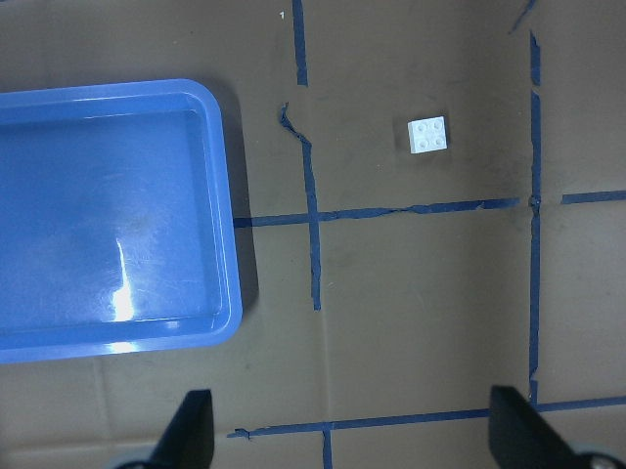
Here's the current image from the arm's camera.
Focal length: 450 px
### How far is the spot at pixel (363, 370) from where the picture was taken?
Around 20.0 inches.

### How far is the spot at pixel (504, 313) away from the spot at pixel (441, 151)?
Around 7.5 inches.

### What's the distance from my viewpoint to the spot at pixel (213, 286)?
Around 19.2 inches.

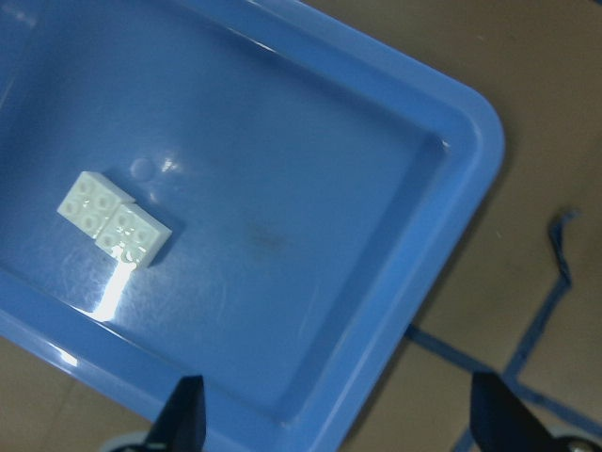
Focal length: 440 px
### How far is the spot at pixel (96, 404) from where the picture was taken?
Around 12.2 inches.

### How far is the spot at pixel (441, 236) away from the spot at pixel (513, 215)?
Around 2.4 inches.

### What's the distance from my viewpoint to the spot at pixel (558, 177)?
Around 10.7 inches.

